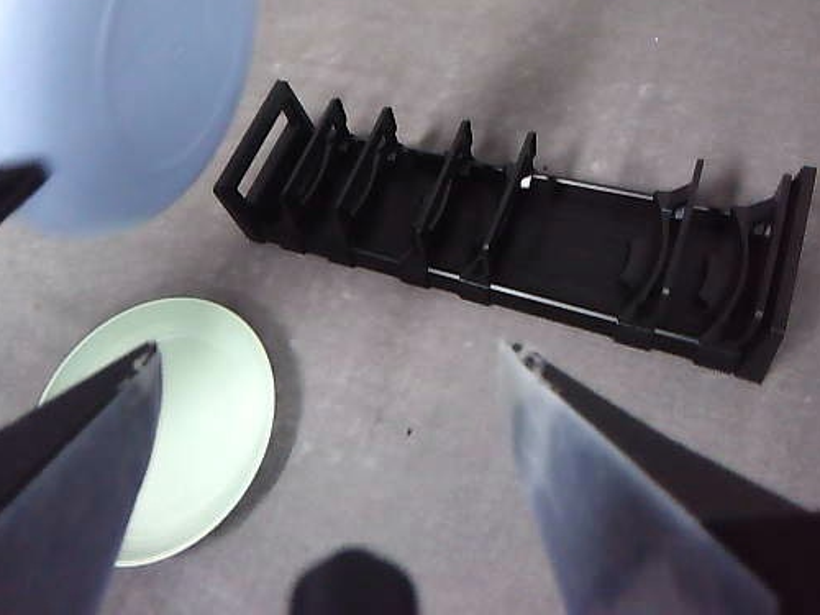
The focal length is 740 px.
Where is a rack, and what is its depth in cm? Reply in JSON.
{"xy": [512, 230], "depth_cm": 57.5}
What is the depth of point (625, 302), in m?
0.515
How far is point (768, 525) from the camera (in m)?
0.069
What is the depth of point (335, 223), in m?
0.593
